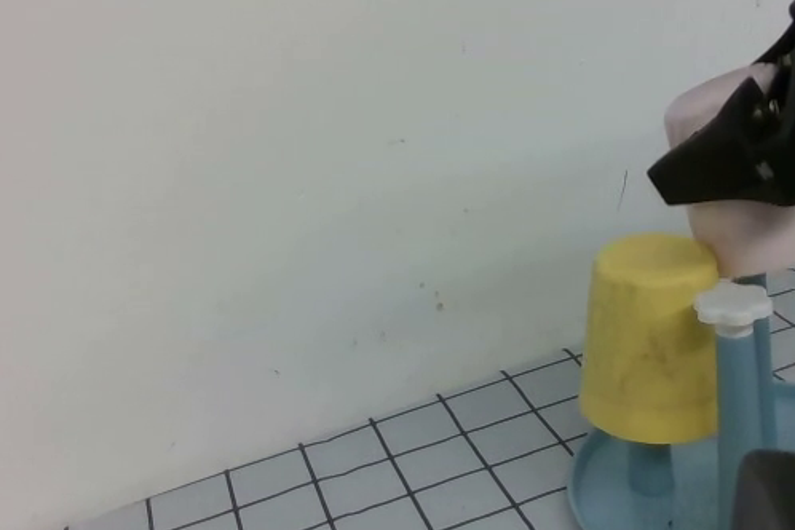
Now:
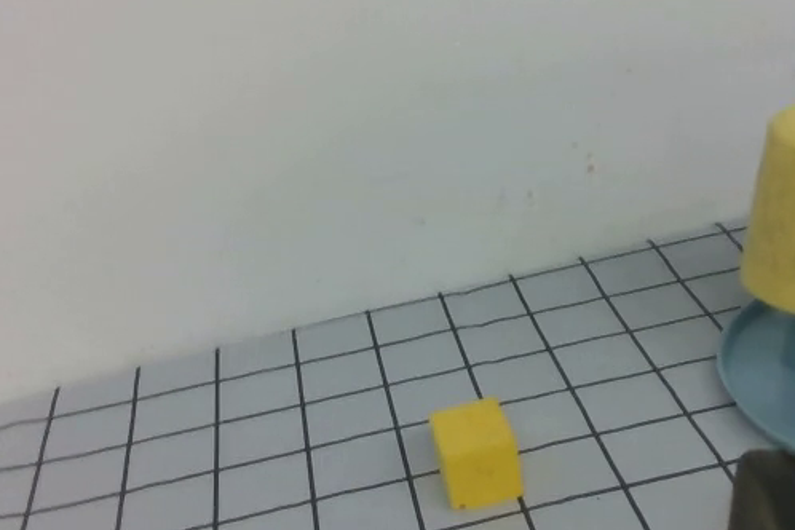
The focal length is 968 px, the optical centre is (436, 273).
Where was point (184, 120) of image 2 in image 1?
[17, 297]
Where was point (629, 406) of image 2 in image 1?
out of view
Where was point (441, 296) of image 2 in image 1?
[301, 446]
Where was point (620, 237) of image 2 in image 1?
[474, 370]
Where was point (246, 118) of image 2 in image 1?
[84, 289]
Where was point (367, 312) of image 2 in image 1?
[226, 471]
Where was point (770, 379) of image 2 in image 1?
[621, 504]
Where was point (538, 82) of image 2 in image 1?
[378, 230]
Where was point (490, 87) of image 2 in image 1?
[332, 238]
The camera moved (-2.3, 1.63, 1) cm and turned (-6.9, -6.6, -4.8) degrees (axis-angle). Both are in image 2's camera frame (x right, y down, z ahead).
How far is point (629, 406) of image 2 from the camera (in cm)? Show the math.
Match in image 1: out of view, so can't triangulate
Depth ≈ 51.4 cm
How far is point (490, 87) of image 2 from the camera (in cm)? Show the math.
Match in image 1: (332, 238)
Lens distortion: small
Corrected for the turn = (332, 238) rotated by (6.9, 6.6, 4.8) degrees = (452, 117)
Disparity in x = 452 - 490 = -38 px
Pixels from centre = 452 - 436 = 16 px
Depth = (focal length * move right - pixels from centre * move ahead) / disparity = (968 * (-2.3) - 16 * 1) / (-38) = (-2226.4 - 16) / (-38) = -2242.4 / (-38) = 59.0 cm
